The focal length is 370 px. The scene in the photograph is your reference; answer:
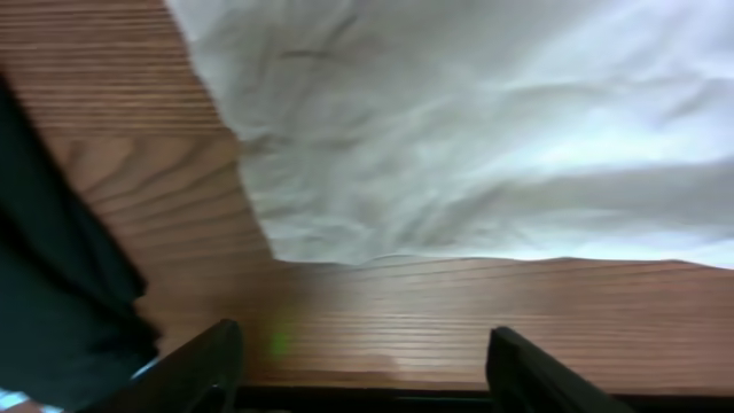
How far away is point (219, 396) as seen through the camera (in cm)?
8.3

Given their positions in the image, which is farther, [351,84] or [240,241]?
[240,241]

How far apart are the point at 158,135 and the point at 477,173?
149 millimetres

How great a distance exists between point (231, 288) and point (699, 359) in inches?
12.00

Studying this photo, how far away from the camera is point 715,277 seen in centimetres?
20.2

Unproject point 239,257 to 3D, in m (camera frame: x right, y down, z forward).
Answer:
(-0.073, 0.028, 0.211)

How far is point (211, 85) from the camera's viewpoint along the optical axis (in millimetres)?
157

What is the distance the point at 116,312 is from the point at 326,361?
0.448 ft

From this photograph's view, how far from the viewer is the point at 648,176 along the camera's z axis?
170mm

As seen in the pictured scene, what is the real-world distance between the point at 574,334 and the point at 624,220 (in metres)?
0.089

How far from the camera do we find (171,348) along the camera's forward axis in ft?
0.863

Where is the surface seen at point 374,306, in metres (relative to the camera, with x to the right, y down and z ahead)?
(0.004, 0.061, 0.229)

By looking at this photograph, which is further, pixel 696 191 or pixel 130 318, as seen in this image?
pixel 130 318

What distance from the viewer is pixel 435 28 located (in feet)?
0.461

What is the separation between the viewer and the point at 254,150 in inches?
6.82

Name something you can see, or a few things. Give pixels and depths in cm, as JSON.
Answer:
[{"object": "hem", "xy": [459, 252], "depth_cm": 20.1}]

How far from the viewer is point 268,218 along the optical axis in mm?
195
